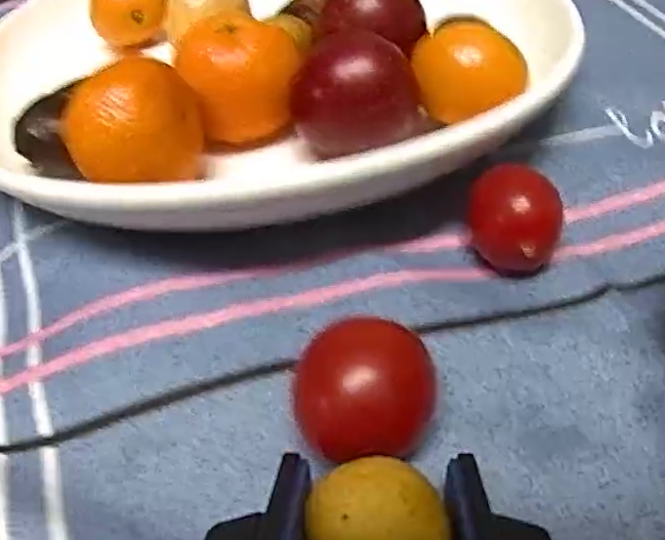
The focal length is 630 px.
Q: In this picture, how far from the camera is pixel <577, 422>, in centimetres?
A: 13.8 cm
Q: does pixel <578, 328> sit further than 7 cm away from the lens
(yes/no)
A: Yes
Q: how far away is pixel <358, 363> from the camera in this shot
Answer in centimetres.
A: 12.5 cm
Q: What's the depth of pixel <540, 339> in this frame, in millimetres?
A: 155 mm
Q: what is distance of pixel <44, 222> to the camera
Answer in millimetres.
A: 190 mm
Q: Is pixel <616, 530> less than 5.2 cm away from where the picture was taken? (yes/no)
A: No
